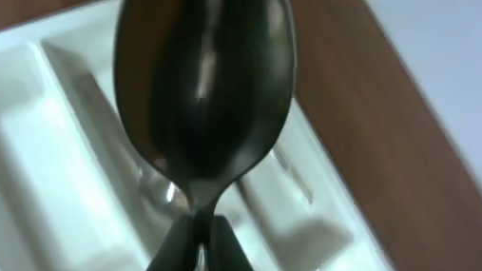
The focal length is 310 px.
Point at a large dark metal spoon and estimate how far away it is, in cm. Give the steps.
Position in the image: (204, 44)
Endpoints: (121, 116), (285, 116)
Span in the image = 285 − 121 = 164 px
Physical span ≈ 4.5 cm
Distance from the camera = focal length × physical span / span in the image = 310 × 4.5 / 164 = 8.5 cm
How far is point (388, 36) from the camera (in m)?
0.48
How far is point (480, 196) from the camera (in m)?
0.44
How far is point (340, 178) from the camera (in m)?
0.39
